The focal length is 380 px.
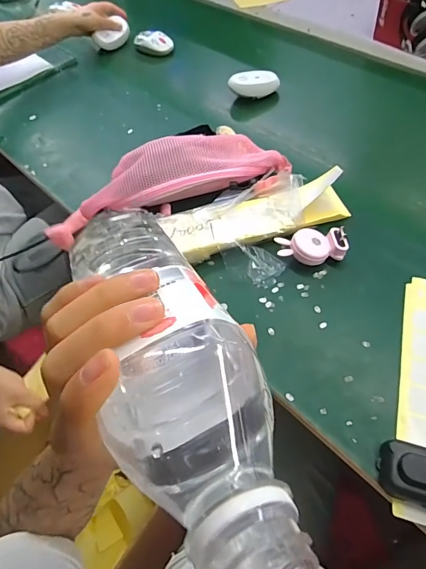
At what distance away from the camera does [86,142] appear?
2.459ft

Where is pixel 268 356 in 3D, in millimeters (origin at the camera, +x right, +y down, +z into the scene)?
(67, 85, 450)

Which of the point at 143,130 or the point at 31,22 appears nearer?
the point at 143,130

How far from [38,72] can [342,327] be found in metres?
0.911

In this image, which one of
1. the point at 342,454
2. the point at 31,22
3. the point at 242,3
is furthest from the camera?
the point at 242,3

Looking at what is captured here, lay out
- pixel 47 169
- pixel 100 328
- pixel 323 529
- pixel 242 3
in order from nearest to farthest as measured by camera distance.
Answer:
1. pixel 100 328
2. pixel 323 529
3. pixel 47 169
4. pixel 242 3

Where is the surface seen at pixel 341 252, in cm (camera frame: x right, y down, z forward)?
(17.1, -4.3, 49.2)

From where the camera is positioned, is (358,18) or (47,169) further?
(358,18)

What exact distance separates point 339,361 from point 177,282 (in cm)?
33.2

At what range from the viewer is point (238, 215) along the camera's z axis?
0.544 m

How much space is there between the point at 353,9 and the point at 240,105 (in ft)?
1.505

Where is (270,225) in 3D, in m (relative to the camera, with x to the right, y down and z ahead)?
(0.084, -0.084, 0.533)

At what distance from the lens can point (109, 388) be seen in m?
0.125

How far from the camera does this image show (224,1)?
1037 mm

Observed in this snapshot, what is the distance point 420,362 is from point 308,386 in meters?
0.128

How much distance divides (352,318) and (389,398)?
10.3cm

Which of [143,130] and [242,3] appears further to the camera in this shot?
[242,3]

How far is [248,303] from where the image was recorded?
0.495 meters

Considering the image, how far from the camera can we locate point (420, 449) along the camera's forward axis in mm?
362

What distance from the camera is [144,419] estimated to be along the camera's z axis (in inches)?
6.77

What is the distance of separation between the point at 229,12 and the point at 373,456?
3.716ft

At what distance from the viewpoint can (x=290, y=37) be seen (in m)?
0.944

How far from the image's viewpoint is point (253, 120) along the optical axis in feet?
2.491
